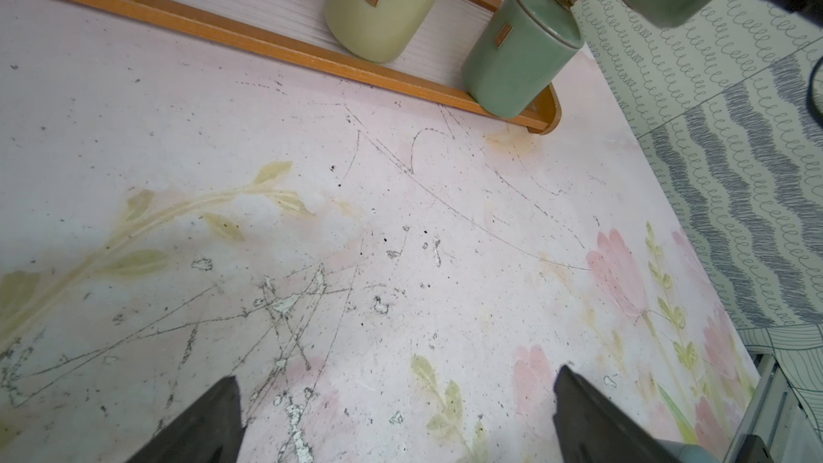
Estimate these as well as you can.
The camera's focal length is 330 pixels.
in-plane offset from the gripper axis to the green canister at pixel [528, 42]: Right by 10.7 cm, up by 8.1 cm
the green canister at pixel [528, 42] distance from lens: 27.3 cm
